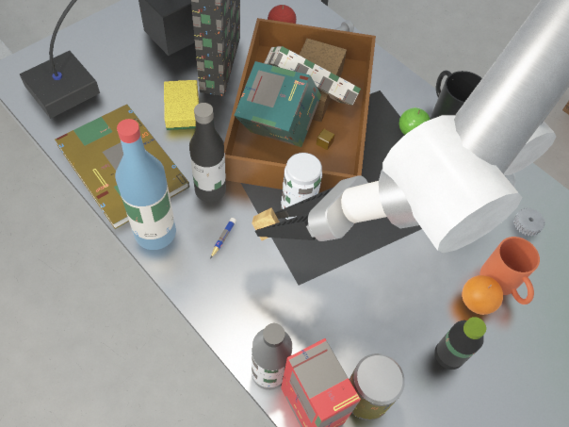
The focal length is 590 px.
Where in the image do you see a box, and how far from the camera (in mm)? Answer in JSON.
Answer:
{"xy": [217, 7], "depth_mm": 1056}

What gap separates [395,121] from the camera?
1251 millimetres

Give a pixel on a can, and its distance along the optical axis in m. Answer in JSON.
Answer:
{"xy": [376, 385], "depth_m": 0.853}

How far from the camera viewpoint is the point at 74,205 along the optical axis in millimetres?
2187

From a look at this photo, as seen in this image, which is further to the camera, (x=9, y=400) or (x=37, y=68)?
(x=9, y=400)

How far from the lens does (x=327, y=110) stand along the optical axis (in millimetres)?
1251

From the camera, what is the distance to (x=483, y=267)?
3.493 ft

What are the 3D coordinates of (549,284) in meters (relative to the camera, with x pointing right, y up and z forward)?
(0.478, -0.127, 1.076)

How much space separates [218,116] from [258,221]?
42.5 centimetres

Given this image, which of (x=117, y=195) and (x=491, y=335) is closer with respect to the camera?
(x=491, y=335)

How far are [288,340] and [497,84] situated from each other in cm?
44.2

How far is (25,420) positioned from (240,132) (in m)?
1.208

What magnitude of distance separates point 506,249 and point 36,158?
1.852 metres

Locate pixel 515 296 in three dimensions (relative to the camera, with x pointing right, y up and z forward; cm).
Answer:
(40.0, -14.3, 103.2)

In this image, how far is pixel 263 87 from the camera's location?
1.093m

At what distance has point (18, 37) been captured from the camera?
260.8cm

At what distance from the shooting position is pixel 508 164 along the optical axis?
66.8cm

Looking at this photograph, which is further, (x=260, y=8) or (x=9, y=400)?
(x=9, y=400)

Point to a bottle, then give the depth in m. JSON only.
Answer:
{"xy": [269, 356], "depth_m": 0.830}

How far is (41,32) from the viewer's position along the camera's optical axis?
2632 millimetres
